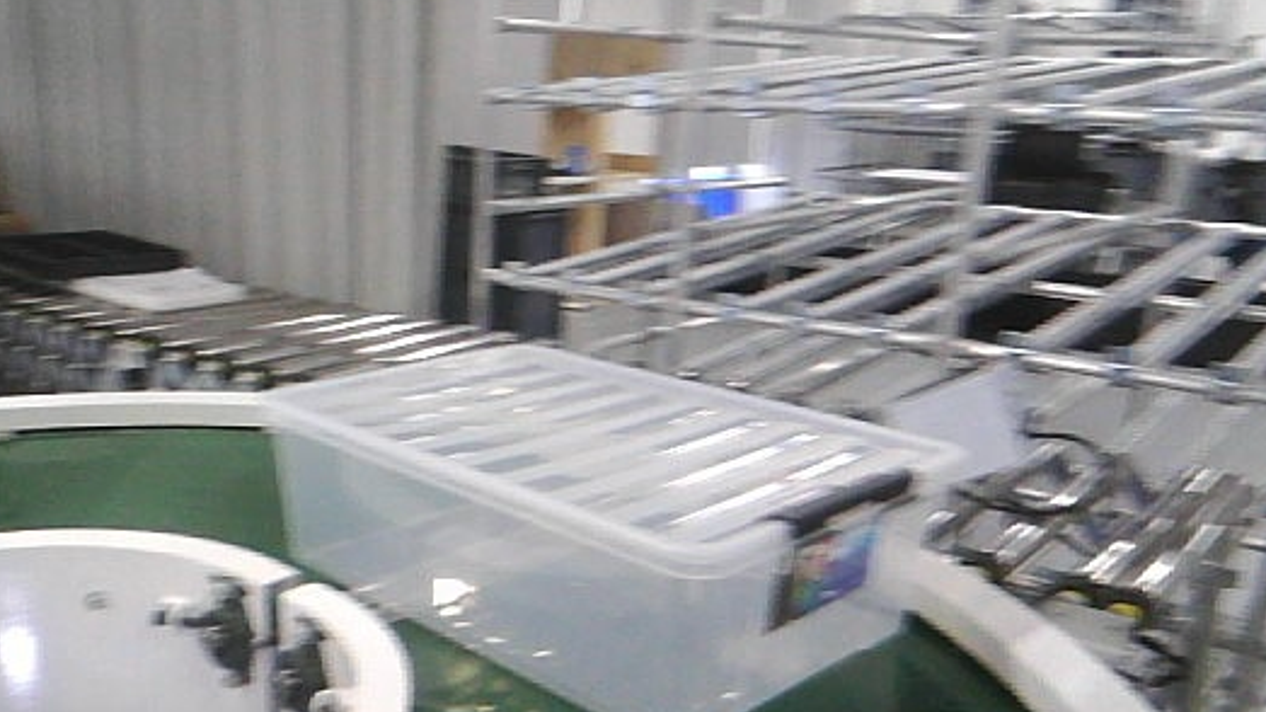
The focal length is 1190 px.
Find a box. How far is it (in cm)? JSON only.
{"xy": [666, 548], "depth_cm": 83.8}
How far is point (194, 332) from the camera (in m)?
2.496
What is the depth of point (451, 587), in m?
1.060
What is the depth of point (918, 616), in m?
1.131
